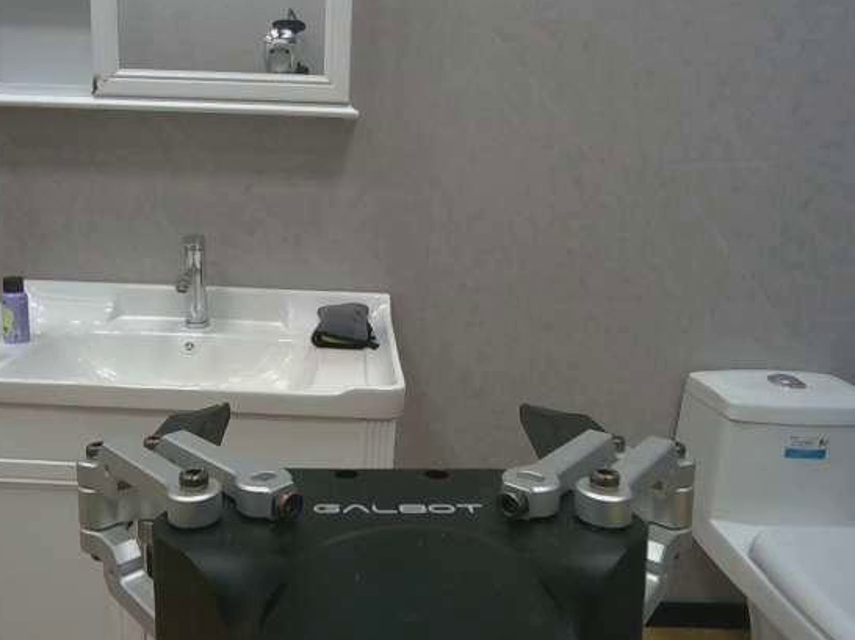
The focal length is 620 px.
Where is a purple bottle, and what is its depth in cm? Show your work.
Location: (14, 298)
Endpoints: (13, 276), (17, 343)
Size in the image = sqrt((17 - 13)^2 + (343 - 276)^2) = 67 px
True size: about 12.5 cm
Distance from the camera = focal length * true size / size in the image = 620 * 12.5 / 67 = 115.7 cm
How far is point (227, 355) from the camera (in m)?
1.224
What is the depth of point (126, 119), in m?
1.256
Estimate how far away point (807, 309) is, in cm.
130.1
